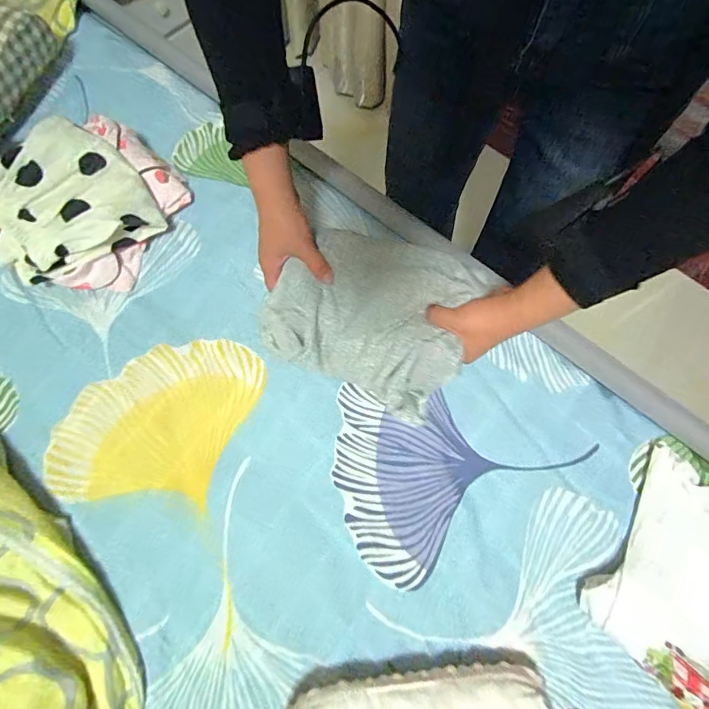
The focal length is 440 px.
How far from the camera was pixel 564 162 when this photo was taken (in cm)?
48.1

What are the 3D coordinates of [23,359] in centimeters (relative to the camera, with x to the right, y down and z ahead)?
(-42.3, 0.2, 59.9)

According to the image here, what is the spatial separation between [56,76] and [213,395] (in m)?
0.594

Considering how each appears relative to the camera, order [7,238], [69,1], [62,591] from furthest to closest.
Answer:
[69,1], [7,238], [62,591]

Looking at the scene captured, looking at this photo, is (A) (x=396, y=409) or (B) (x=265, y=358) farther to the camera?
(B) (x=265, y=358)

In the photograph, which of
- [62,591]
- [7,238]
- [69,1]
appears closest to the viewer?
[62,591]

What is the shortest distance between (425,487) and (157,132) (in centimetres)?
64.6

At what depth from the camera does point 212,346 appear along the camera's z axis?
1.957 ft

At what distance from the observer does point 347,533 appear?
1.742 ft

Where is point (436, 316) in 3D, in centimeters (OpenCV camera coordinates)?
(8.6, -4.2, 45.2)

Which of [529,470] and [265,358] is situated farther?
[265,358]

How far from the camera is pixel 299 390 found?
564 millimetres

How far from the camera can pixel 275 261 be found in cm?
48.5

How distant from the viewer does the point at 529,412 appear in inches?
21.27

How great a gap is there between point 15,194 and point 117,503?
1.294ft

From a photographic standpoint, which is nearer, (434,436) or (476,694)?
(476,694)

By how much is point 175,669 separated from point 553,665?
0.398m

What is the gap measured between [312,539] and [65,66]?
2.702 feet

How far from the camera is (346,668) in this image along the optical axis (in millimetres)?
497

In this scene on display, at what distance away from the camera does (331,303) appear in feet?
1.660

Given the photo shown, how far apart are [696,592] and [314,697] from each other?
1.264 ft

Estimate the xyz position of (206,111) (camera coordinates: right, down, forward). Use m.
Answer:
(-0.235, -0.393, 0.688)

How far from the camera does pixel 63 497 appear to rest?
1.815 feet
